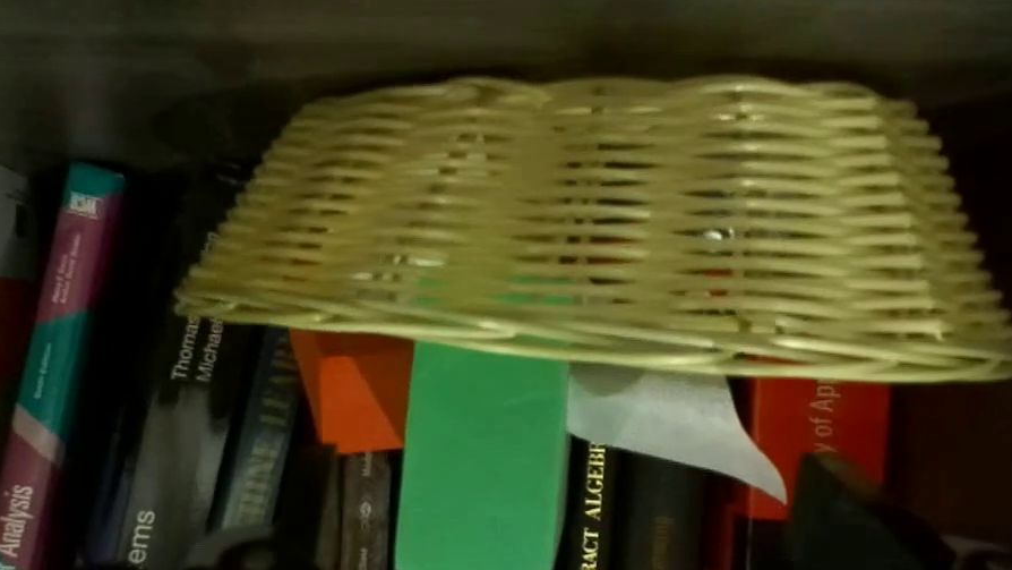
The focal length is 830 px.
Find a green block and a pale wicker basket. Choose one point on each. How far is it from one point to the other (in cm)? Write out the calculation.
Green block: pixel (481, 469), depth ≈ 19.9 cm
Pale wicker basket: pixel (594, 223), depth ≈ 17.9 cm
Offset in the image plane ≈ 5.9 cm
Depth offset = 19.9 - 17.9 = 2.0 cm
Straight-line distance = √(offset in the image plane² + depth offset²) = √(5.9² + 2.0²) = 6.2 cm
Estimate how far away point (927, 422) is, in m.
0.28
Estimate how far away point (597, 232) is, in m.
0.18
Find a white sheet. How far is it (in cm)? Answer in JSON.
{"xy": [674, 423], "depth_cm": 22.2}
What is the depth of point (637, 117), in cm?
19.0
